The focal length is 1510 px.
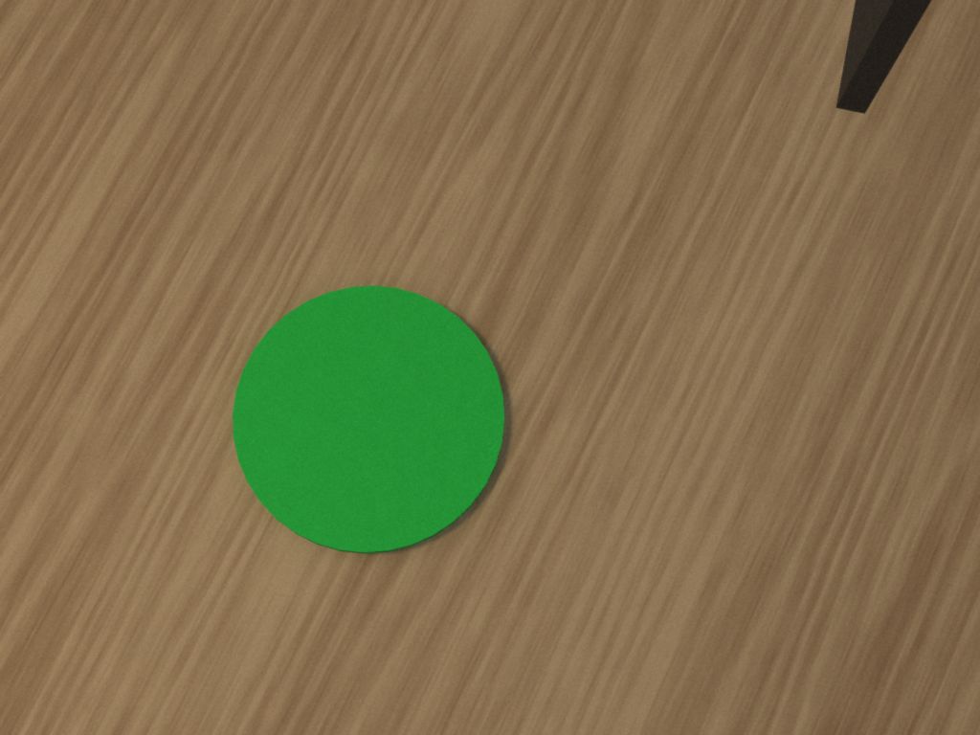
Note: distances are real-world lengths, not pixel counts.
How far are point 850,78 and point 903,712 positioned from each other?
0.650 ft

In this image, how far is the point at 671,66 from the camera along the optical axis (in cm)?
51.8

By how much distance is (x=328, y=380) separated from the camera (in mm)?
488

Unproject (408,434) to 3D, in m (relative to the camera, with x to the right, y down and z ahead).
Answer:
(-0.026, 0.022, 0.484)

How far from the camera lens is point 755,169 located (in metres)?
0.509

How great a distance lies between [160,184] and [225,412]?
3.25 inches

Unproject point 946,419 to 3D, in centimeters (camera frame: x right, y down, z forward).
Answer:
(14.8, 1.7, 48.8)

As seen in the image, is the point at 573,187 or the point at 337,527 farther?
the point at 573,187

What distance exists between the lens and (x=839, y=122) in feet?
1.681

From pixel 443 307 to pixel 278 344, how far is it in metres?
0.055

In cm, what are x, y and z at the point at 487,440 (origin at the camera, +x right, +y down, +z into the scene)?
(-0.1, 2.3, 48.3)

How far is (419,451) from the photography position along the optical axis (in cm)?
48.2

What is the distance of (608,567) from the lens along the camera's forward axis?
477mm

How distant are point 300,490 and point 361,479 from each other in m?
0.019

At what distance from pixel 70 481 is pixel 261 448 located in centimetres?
6.3

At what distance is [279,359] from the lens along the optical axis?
1.607 feet

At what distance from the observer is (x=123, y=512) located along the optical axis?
48.3 centimetres

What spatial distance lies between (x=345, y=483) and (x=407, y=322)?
5.6cm

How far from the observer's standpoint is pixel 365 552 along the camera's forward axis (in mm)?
476
